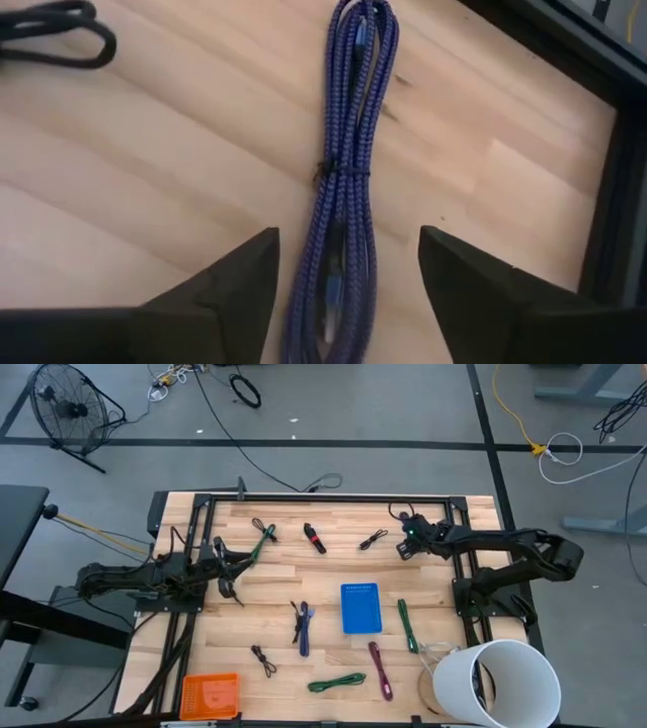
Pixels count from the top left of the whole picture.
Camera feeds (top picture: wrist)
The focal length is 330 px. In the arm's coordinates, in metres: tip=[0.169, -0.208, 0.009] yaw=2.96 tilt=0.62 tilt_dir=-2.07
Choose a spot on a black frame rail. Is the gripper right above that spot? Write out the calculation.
Black frame rail: at (617, 152)
Where the gripper would land: (332, 244)
Offset right in the image ≈ 0.169 m
Offset up in the image ≈ 0.054 m
Image right, in the arm's axes = (cos(yaw), sin(yaw)) = (cos(2.96), sin(2.96)) = (-0.984, 0.181)
Image up, in the arm's axes = (-sin(yaw), cos(yaw)) = (-0.181, -0.984)
Move = offset right × image right + offset up × image up = 0.169 × (-0.984, 0.181) + 0.054 × (-0.181, -0.984) = (-0.176, -0.023) m
Goal = tip + move = (0.169, -0.208) + (-0.176, -0.023) = (-0.007, -0.231) m
Length of the move = √((-0.176)² + (-0.023)²) = 0.177 m
Lined up (within 0.02 m)? 0.177 ≥ 0.02, so no
